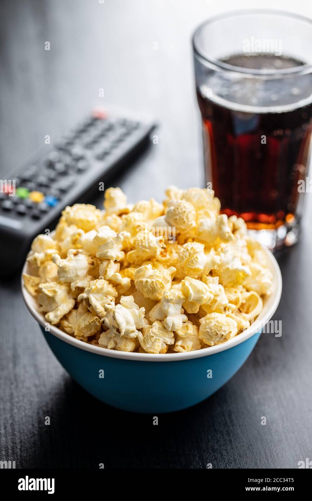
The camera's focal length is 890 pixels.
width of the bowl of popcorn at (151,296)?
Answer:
Maybe 14.6 cm.
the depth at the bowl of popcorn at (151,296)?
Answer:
Its depth is about 49.8 cm.
